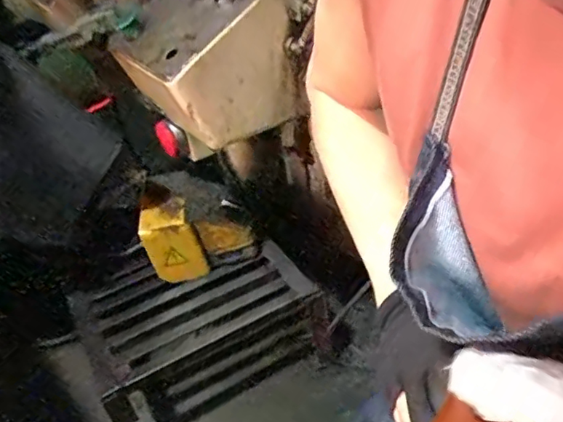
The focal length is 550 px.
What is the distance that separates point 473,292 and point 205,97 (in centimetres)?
59.9

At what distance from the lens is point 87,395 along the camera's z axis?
1.083m

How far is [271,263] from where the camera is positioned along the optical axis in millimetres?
1259

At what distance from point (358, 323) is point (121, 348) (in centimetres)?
54.3

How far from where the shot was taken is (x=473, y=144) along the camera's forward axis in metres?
0.259

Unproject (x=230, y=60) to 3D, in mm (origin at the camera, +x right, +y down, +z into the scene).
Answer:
(-70, -212, 829)

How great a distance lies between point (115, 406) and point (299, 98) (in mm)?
709

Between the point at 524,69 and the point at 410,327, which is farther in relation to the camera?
the point at 410,327

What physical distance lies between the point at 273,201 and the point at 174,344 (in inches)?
15.74

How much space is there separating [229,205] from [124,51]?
447 millimetres

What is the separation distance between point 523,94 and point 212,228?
103.8cm

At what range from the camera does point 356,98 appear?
0.422 metres

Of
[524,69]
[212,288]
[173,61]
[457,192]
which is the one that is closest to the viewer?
[524,69]

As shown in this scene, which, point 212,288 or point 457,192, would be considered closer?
point 457,192

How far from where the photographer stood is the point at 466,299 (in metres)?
0.303

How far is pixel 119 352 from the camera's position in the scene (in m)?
1.114

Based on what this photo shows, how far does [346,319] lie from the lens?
131.8 centimetres

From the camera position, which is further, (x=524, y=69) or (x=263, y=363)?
(x=263, y=363)

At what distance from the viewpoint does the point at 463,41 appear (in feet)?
0.806

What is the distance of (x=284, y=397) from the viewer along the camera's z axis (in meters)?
1.284

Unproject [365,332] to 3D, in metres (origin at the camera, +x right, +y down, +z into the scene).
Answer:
(0.205, 0.299, 1.328)

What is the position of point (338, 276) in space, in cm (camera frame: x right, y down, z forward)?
(13.6, 15.8, 131.4)

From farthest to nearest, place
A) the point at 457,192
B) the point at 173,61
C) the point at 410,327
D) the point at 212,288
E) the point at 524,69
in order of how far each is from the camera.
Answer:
1. the point at 212,288
2. the point at 173,61
3. the point at 410,327
4. the point at 457,192
5. the point at 524,69
